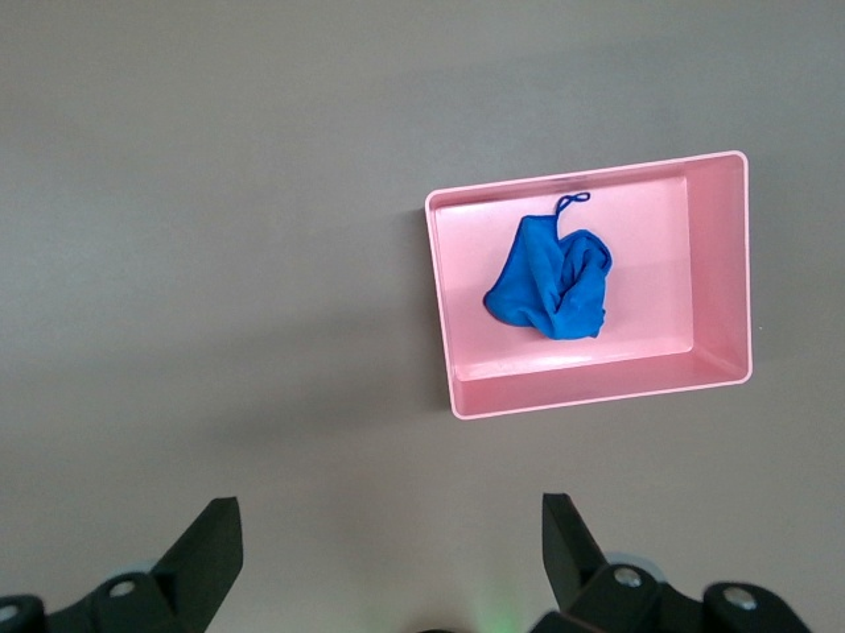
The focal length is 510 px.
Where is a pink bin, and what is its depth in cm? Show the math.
Location: (670, 218)
Edges: (439, 306), (747, 265)
Span in pixels = sqrt((747 - 439)^2 + (306 - 265)^2) = 311 px
True span: about 33.4 cm
Distance = focal length * true span / span in pixels = 510 * 33.4 / 311 = 54.8 cm
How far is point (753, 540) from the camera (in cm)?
68.5
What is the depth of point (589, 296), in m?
0.572
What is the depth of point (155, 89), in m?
0.579
